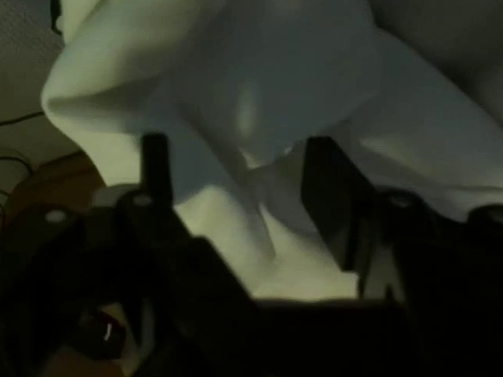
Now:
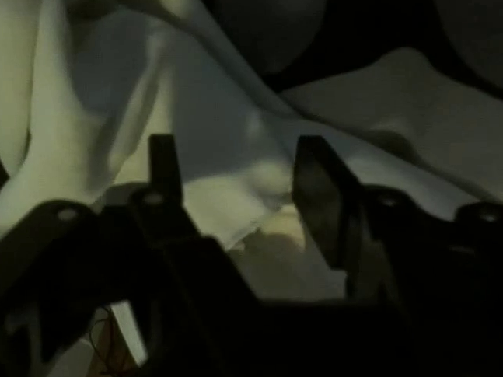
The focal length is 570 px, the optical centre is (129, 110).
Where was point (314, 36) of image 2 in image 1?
out of view
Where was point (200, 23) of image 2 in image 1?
out of view
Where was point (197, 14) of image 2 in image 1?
out of view
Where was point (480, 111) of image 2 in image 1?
out of view
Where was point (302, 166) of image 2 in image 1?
on the gripper
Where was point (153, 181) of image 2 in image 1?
on the gripper
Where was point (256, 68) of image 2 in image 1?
out of view
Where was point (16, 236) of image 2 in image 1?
on the gripper
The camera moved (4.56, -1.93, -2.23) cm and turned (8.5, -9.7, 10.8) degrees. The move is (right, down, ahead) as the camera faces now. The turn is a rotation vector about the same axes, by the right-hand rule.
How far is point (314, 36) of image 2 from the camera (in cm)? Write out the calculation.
Same point in image 1: out of view, so can't triangulate
Depth: about 16.4 cm
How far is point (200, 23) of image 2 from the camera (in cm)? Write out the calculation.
Same point in image 1: out of view, so can't triangulate
Depth: about 16.9 cm
